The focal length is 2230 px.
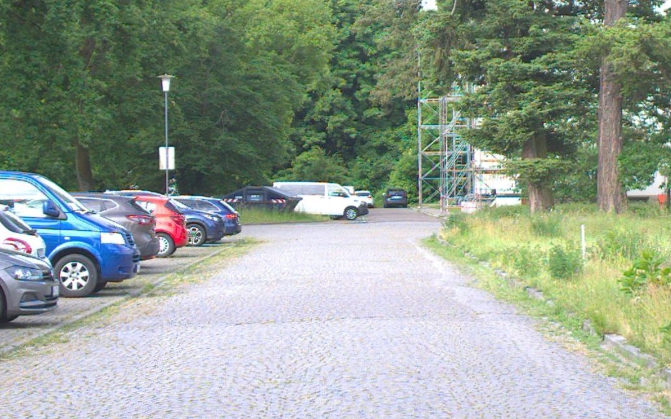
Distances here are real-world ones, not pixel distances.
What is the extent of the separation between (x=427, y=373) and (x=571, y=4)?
5934cm

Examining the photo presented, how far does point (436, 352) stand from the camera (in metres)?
20.4

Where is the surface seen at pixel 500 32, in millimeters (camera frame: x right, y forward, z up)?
(5648, 76285, 6032)

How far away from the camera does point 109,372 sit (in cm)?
1910

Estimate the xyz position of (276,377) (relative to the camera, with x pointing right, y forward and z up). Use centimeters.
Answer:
(-48, 1792, -134)

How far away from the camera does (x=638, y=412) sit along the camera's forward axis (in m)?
15.4

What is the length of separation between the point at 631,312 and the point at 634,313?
863mm

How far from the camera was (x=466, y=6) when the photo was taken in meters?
79.5

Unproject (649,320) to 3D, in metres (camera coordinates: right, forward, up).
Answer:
(3.07, 21.75, -1.07)

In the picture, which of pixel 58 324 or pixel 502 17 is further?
pixel 502 17

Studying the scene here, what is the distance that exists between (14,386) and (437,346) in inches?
190

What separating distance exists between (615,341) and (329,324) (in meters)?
3.70

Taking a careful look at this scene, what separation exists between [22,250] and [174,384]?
907 centimetres

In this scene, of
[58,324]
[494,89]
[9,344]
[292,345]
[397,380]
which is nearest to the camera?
[397,380]

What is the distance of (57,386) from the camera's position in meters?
17.8

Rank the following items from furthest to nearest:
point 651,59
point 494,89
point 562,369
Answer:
1. point 494,89
2. point 651,59
3. point 562,369

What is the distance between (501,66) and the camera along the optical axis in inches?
2982

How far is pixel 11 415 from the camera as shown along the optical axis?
15.5 meters

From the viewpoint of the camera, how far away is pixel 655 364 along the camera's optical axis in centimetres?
1990

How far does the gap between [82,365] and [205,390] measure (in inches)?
139

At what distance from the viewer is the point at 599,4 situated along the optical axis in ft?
262

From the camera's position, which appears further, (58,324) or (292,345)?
(58,324)

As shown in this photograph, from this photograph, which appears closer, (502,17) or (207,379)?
(207,379)
